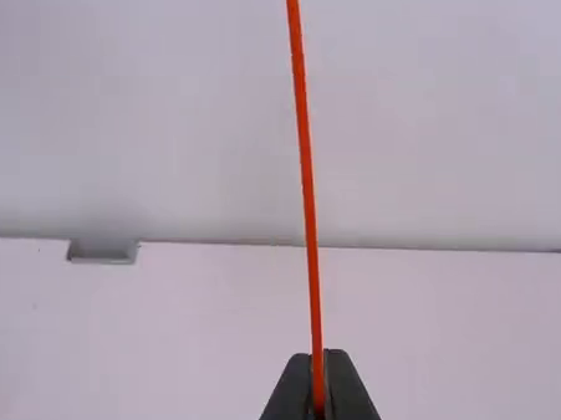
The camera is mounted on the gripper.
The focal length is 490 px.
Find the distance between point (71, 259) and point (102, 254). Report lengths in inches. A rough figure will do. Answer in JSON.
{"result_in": 1}
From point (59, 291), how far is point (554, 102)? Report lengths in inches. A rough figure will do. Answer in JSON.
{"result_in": 21}
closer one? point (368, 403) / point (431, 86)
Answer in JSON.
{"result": "point (368, 403)"}
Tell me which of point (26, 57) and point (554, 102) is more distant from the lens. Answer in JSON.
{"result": "point (554, 102)"}
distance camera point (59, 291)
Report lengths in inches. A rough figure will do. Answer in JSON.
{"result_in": 18}
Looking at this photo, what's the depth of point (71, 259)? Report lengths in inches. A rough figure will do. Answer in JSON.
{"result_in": 20}
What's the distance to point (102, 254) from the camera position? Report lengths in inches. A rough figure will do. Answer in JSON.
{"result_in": 20}
